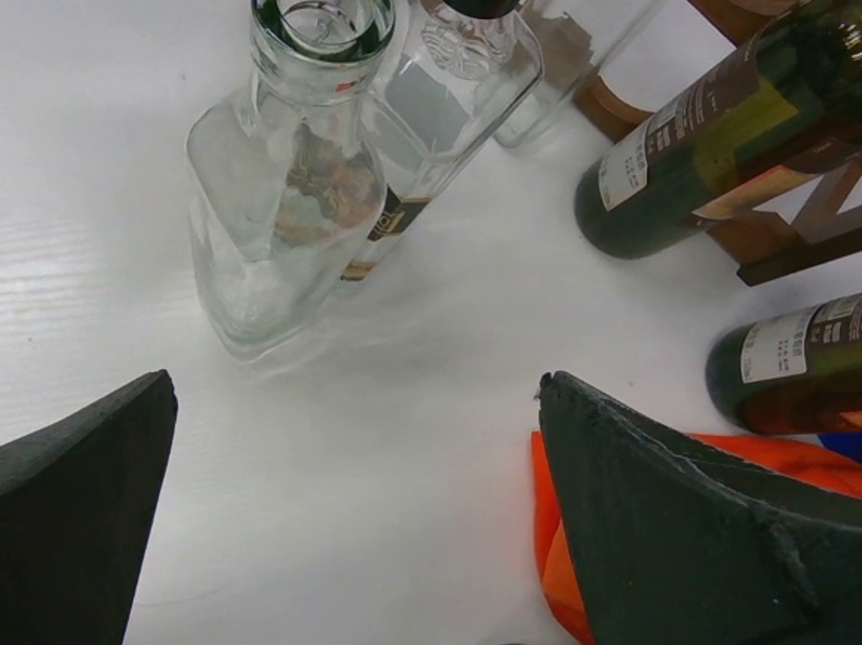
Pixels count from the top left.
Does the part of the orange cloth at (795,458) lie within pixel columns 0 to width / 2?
No
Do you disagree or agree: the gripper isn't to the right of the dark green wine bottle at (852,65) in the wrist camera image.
Agree
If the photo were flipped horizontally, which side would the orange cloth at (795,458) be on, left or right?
Left
